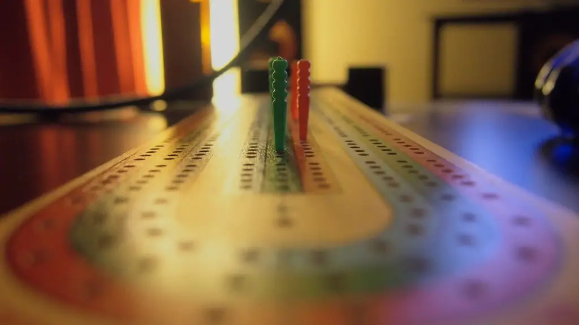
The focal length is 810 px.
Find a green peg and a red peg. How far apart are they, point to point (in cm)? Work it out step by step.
Green peg: at (280, 101), depth ≈ 23.6 cm
Red peg: at (303, 96), depth ≈ 27.2 cm
Offset in the image plane ≈ 0.9 cm
Depth offset = 27.2 − 23.6 = 3.6 cm
Total distance = √(offset in the image plane² + depth offset²) = √(0.9² + 3.6²) = 3.7 cm
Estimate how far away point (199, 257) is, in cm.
16.3
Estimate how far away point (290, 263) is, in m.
0.161
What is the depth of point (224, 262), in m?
0.161
